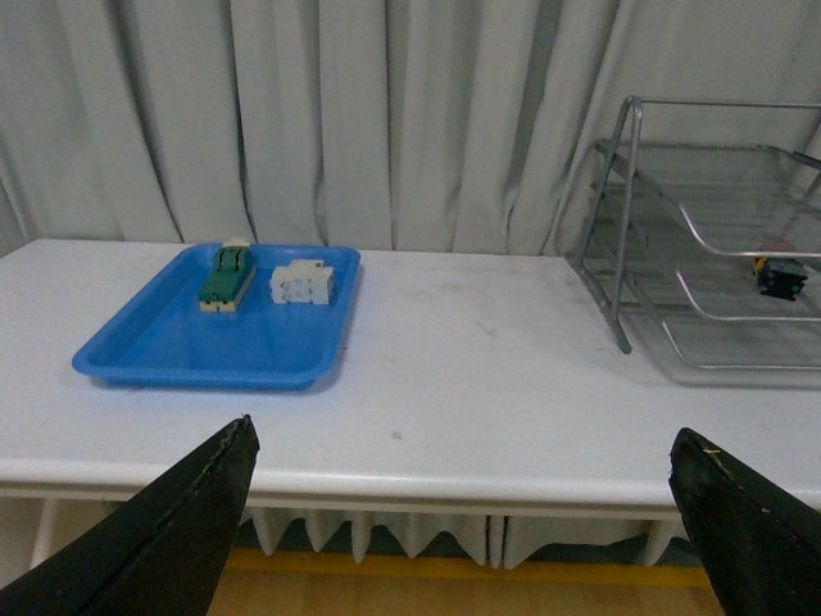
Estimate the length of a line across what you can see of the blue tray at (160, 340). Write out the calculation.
Actual size ≈ 26.4 cm
Opposite edges: (117, 313), (345, 319)
Size in pixels = √((345 - 117)² + (319 - 313)²) = 228 px
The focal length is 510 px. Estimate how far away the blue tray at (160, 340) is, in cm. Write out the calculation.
Distance = focal length × actual size / size in pixels = 510 × 26.4 / 228 = 59.1 cm
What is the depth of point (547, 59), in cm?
66.9
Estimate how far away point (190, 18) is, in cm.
64.2
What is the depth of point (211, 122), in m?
0.714
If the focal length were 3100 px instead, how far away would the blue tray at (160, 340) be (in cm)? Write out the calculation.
Distance = focal length × actual size / size in pixels = 3100 × 26.4 / 228 = 358.9 cm
